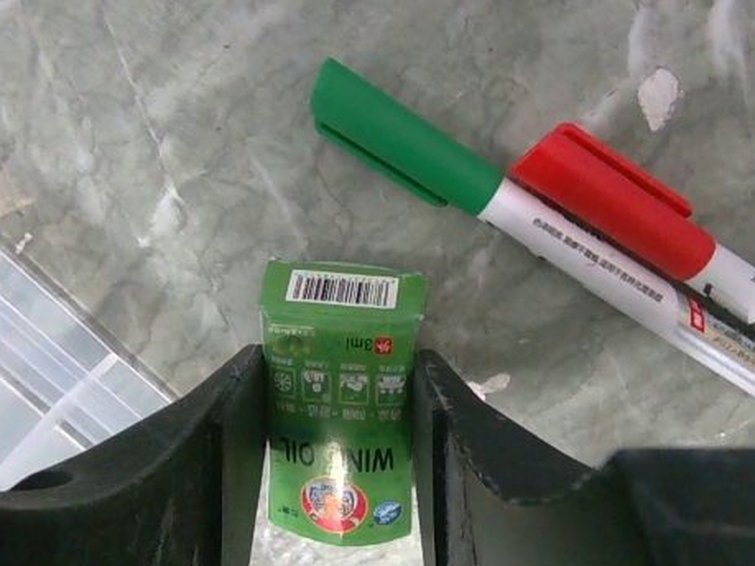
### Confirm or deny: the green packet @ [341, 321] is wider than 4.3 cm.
no

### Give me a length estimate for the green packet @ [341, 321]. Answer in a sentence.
The true length of the green packet @ [341, 321], not its pixel size, is 6.2 cm.

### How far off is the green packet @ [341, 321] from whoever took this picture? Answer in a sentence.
The photo places the green packet @ [341, 321] at a depth of 13.0 cm.

